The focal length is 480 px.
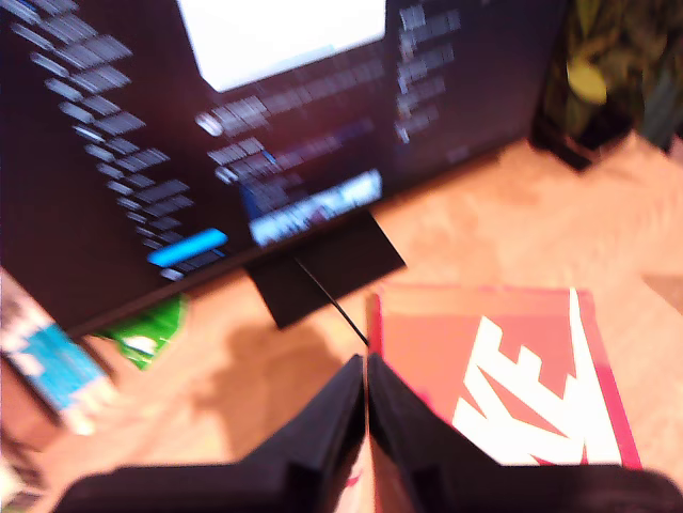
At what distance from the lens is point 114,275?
1.366 ft

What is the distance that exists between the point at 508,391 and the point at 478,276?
21.7 cm

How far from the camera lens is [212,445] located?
0.507m

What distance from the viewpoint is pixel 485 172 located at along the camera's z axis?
713mm

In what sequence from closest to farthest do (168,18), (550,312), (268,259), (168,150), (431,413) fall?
(431,413), (168,18), (168,150), (550,312), (268,259)

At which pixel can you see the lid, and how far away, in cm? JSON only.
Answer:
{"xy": [512, 374], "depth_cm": 43.9}

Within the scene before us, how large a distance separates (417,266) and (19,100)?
453mm

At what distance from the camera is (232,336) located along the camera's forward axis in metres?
0.570

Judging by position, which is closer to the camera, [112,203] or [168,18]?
[168,18]

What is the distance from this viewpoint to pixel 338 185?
1.578ft

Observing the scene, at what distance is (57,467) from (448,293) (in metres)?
0.433

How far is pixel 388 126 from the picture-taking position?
18.00 inches

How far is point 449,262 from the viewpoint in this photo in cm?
63.1

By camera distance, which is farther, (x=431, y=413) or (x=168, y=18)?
(x=168, y=18)

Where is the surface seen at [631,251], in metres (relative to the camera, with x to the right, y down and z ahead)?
(0.369, -0.020, 0.646)

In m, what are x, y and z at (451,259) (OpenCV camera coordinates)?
(0.129, -0.010, 0.633)

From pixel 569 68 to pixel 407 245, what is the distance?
0.282 meters

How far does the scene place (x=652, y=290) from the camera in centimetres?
61.7

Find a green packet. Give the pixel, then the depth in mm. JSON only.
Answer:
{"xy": [144, 332], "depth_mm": 554}
